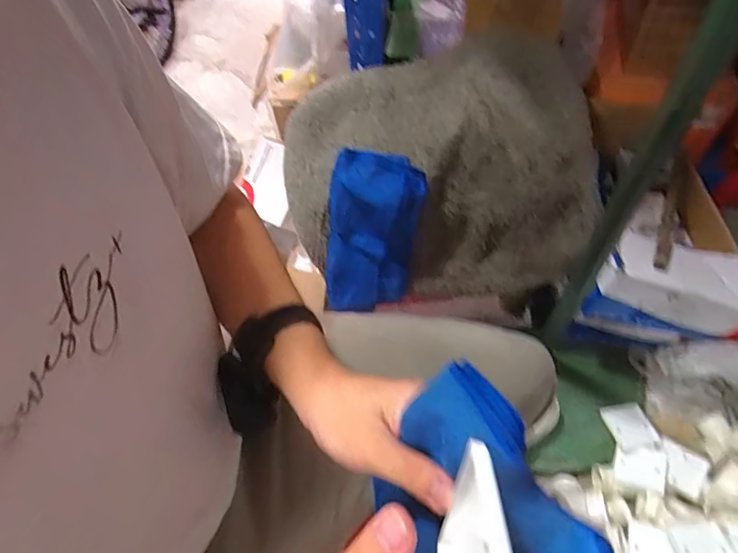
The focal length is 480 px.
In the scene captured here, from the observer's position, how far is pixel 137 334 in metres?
0.297

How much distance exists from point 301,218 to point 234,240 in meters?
0.462

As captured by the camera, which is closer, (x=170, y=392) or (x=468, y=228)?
(x=170, y=392)

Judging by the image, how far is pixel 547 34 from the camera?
89.7cm

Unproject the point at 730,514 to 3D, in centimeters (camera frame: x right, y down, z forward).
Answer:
(60.6, 40.0, 80.5)

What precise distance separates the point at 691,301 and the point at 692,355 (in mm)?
228

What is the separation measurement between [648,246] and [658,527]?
1.536 ft

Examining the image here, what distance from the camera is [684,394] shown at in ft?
3.151

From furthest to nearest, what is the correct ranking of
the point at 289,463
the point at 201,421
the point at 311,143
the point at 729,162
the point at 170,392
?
the point at 729,162, the point at 311,143, the point at 289,463, the point at 201,421, the point at 170,392

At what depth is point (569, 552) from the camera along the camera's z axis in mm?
255

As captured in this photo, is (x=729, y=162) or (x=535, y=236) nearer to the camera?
(x=535, y=236)

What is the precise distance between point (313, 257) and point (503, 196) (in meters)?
0.349

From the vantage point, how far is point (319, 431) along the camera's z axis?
1.032 feet

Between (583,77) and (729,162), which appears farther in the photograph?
(729,162)

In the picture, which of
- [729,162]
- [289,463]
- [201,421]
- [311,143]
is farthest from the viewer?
[729,162]

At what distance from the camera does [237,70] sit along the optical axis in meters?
1.620

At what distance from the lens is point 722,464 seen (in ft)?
2.805

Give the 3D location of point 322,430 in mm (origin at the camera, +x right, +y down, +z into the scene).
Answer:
(-30, 100, 313)

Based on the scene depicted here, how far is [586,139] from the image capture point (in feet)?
2.692

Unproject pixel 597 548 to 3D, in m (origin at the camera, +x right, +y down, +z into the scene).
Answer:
(0.122, 0.145, 0.257)

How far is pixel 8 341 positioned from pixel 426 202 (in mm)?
704

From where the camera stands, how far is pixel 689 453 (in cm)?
90.3

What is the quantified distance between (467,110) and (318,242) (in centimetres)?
33.7
